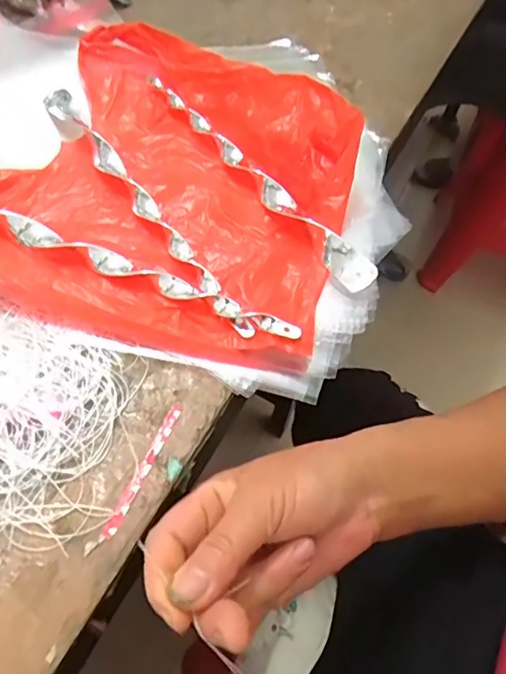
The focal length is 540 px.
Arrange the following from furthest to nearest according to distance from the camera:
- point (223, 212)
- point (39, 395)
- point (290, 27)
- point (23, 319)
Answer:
point (290, 27) > point (223, 212) > point (23, 319) > point (39, 395)

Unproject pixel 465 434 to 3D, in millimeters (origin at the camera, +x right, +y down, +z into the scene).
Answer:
(115, 53, 289)

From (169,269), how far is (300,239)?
0.100 metres

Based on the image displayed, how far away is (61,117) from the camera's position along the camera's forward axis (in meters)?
0.457

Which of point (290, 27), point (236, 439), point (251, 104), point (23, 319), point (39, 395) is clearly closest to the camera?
point (39, 395)

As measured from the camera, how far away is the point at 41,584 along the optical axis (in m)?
0.275

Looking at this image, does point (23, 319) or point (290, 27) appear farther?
point (290, 27)

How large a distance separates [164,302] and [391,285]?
1206 mm

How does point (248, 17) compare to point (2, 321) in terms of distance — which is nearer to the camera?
point (2, 321)

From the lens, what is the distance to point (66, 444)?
310 mm

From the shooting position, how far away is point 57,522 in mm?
291

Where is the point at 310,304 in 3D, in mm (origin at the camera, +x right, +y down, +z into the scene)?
(39, -22, 364)

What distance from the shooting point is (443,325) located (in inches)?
62.66

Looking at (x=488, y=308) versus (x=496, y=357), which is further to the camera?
(x=496, y=357)

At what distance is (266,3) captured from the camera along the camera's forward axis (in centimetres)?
64.0

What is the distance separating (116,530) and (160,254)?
0.187m

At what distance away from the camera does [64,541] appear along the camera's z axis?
11.27 inches

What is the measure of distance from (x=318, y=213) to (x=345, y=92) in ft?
0.721

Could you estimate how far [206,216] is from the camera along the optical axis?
1.334 feet

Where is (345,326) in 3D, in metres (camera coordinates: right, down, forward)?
(0.062, -0.007, 0.361)

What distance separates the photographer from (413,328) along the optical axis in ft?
5.324

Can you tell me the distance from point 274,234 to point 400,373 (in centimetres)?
147.9

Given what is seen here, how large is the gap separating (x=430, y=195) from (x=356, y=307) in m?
1.417
